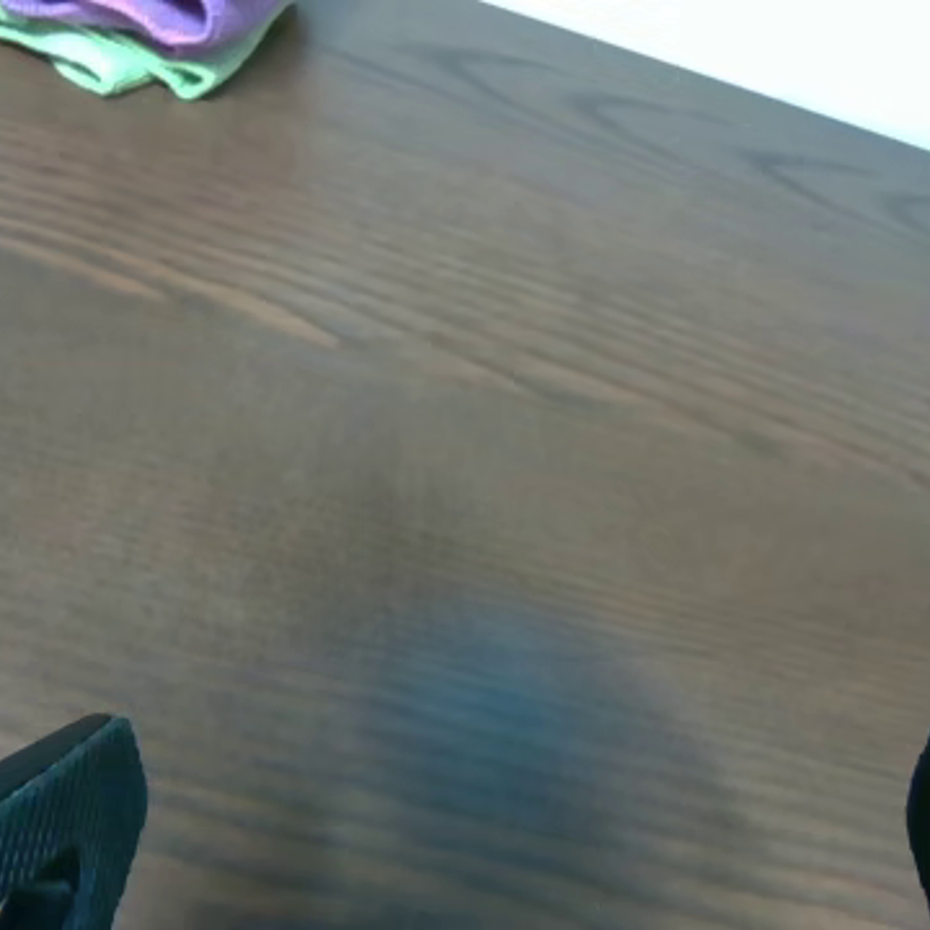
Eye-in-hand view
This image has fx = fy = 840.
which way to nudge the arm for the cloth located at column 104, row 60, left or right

Left.

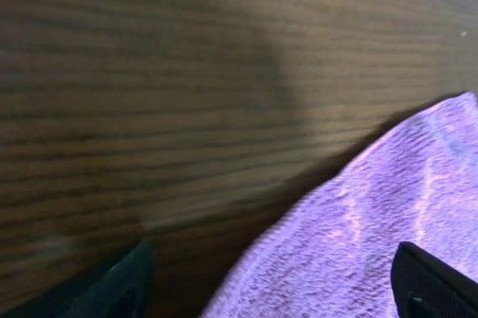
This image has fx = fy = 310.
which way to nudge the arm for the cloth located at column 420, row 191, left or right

Right.

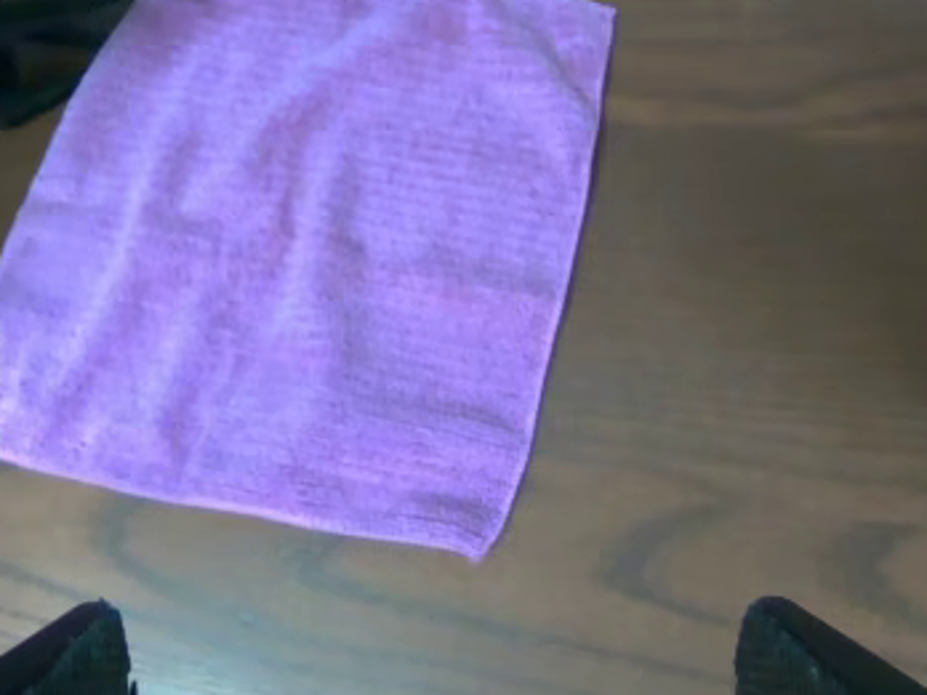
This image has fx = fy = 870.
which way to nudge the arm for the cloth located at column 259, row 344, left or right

Left.

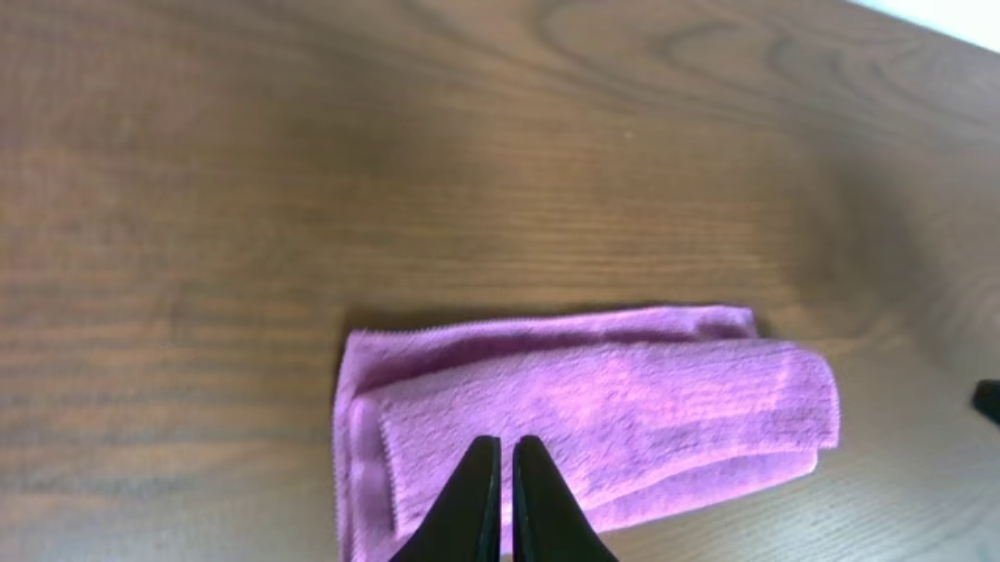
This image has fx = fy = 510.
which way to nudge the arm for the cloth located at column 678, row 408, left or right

Right.

